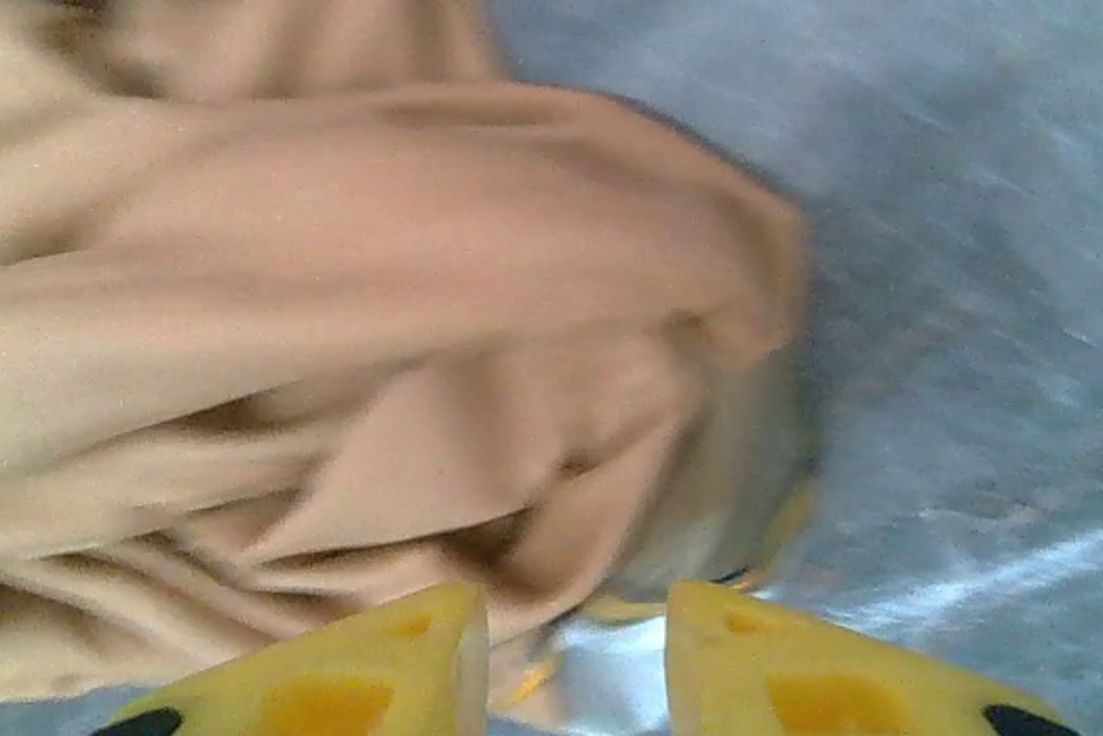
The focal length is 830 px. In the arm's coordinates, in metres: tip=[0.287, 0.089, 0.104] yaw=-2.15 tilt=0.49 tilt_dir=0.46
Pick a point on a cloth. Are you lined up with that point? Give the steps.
Cloth: at (296, 317)
Spot straight below the gripper: (714, 445)
Error right in the picture ≈ -0.065 m
Error up in the picture ≈ 0.023 m
Picture right, in the arm's axes = (cos(yaw), sin(yaw)) = (cos(-2.15), sin(-2.15)) = (-0.547, -0.837)
Picture up, in the arm's axes = (-sin(yaw), cos(yaw)) = (0.837, -0.547)
Move = error right × picture right + error up × picture up = -0.065 × (-0.547, -0.837) + 0.023 × (0.837, -0.547) = (0.055, 0.042) m
Target = tip + move = (0.287, 0.089) + (0.055, 0.042) = (0.342, 0.131) m
Distance to move = √(0.055² + 0.042²) = 0.069 m
Lined up (within 0.02 m)? 0.069 ≥ 0.02, so no
